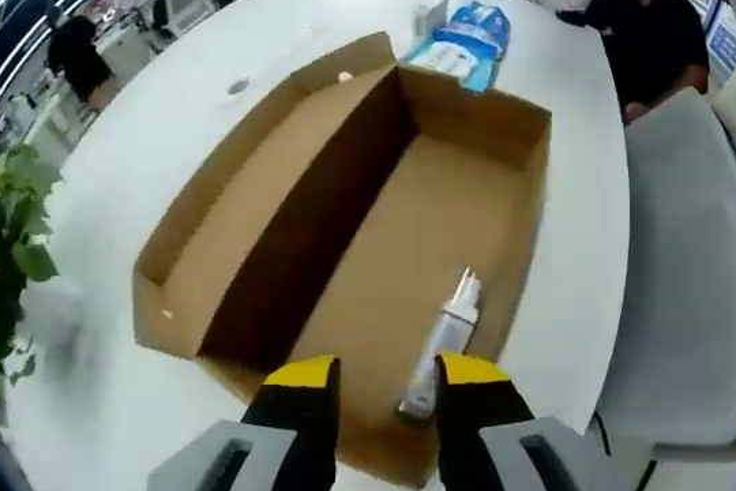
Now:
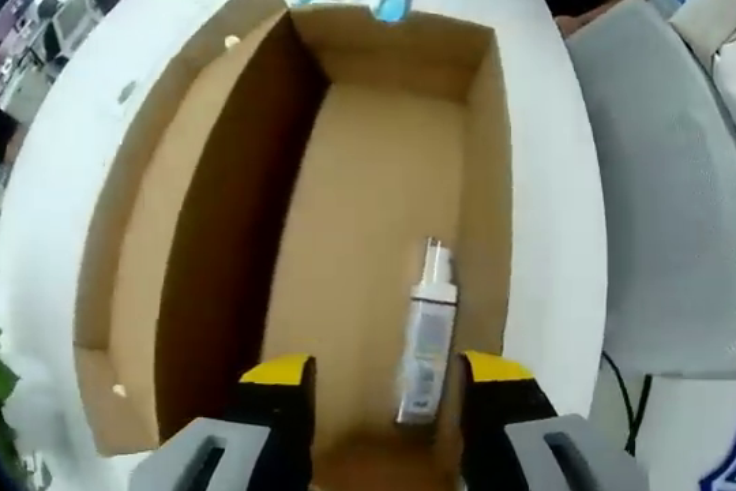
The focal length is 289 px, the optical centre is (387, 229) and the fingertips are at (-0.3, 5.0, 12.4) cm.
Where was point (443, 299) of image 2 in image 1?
[466, 317]
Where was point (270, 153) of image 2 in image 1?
[359, 175]
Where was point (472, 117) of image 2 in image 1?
[524, 183]
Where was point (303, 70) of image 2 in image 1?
[398, 114]
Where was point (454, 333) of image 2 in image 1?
[467, 347]
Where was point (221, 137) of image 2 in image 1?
[327, 155]
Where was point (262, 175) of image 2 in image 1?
[349, 190]
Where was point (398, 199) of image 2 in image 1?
[451, 235]
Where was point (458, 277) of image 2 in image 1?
[482, 304]
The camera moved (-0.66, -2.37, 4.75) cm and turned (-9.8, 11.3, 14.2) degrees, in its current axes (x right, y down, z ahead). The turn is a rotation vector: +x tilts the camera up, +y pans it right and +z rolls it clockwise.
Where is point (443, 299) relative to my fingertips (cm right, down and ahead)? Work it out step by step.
Same point in image 1: (466, 317)
Lens distortion: small
Corrected for the turn = (466, 317) rotated by (9.8, -11.3, -14.2) degrees = (418, 250)
Shift in y = 250 − 299 = -49 px
Pixels from centre = 250 − 229 = 21 px
Depth = (focal length × move down − pixels from centre × move ahead) / shift = (289 × (-2.37) − 21 × 4.75) / (-49) = (-684.93 − 99.75) / (-49) = -784.68 / (-49) = 16.0 cm
Right of the camera ≈ 3.2 cm
Down from the camera ≈ 4.0 cm
From the fingertips = (right, down, depth) − fingertips = (3.2, 4.0, 16.0) − (-0.3, 5.0, 12.4) = (3.5, -1.0, 3.6) cm
Would the fingertips close on that exact spot? no
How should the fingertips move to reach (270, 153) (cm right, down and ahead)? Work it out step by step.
Same point in image 1: (359, 175)
Lens distortion: too large to triangulate
Estimated depth ≈ 18.8 cm
Right of the camera ≈ -8.3 cm
Down from the camera ≈ -5.4 cm
From the fingertips = (right, down, depth) − fingertips = (-8.3, -5.4, 18.8) − (-0.3, 5.0, 12.4) = (-8.0, -10.4, 6.4) cm
Would the fingertips close on that exact spot? no
